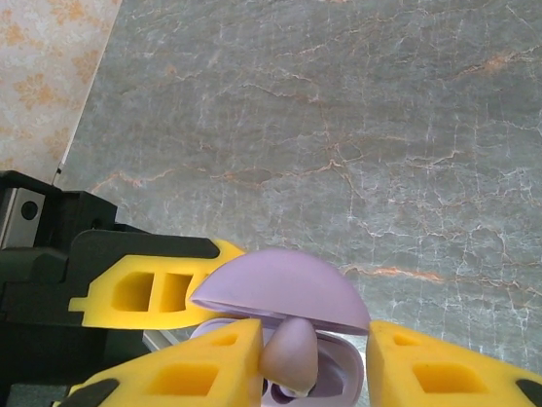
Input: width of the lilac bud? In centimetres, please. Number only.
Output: 1.3
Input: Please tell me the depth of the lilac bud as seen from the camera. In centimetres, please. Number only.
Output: 8.6
